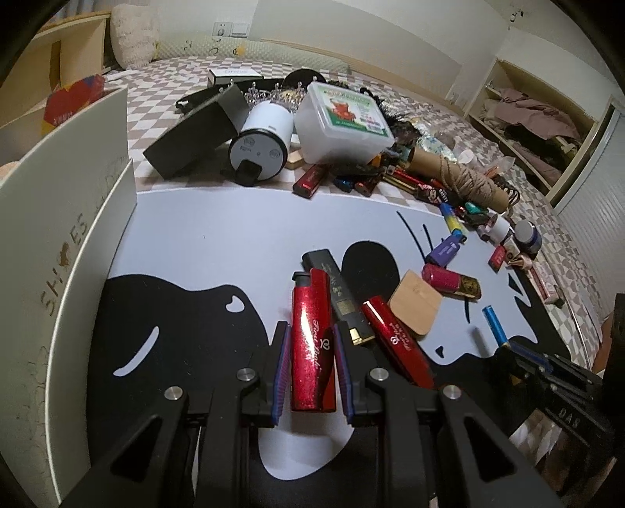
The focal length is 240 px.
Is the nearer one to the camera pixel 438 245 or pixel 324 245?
pixel 324 245

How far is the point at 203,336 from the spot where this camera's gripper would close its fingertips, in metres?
0.067

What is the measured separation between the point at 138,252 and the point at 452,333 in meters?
0.278

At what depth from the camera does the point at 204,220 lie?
19.2 cm

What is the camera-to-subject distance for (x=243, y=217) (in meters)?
0.204

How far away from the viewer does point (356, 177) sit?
0.920 feet

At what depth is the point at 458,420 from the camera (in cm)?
5.1

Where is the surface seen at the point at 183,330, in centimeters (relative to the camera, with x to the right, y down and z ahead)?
(-8.0, 3.9, 13.3)

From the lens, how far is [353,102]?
24.1cm

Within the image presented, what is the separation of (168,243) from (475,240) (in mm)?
393

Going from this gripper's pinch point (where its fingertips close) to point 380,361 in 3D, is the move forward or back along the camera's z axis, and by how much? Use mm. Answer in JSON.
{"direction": "forward", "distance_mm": 23}

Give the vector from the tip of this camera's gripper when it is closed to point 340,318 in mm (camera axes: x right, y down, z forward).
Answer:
(21, -1, 26)

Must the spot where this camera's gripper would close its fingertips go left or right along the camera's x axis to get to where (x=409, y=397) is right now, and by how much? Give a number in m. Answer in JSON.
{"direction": "right", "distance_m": 0.032}

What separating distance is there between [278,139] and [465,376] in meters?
0.278

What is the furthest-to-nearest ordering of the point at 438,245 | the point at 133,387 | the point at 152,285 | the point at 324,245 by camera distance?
the point at 438,245 → the point at 324,245 → the point at 152,285 → the point at 133,387

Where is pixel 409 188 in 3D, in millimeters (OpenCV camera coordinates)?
(152, -121, 330)

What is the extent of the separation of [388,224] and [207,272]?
189 millimetres

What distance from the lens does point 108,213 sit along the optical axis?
12.6 cm

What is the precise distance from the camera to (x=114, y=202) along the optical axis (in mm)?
134

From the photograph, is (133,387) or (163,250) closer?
(133,387)

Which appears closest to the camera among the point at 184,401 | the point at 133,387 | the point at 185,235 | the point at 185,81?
the point at 184,401

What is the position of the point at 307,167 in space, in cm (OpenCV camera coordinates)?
(-0.3, -12.5, 27.9)

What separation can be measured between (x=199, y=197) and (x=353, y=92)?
231 mm

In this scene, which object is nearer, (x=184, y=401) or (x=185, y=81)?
(x=184, y=401)

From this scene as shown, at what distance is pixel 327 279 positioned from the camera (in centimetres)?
14.2

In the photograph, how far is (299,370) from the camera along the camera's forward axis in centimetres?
10.8

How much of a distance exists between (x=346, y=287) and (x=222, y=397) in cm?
12.4
